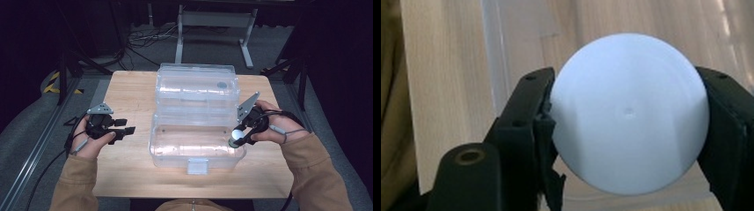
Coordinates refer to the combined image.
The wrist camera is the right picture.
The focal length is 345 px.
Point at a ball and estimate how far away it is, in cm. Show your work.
Location: (631, 113)
Edges: (629, 34), (629, 196)
Size in the image = 196 - 34 = 162 px
Physical size: about 4.0 cm
Depth = focal length * physical size / size in the image = 345 * 4.0 / 162 = 8.5 cm
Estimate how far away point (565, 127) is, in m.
0.085
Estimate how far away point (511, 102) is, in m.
0.083
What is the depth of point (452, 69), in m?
0.250
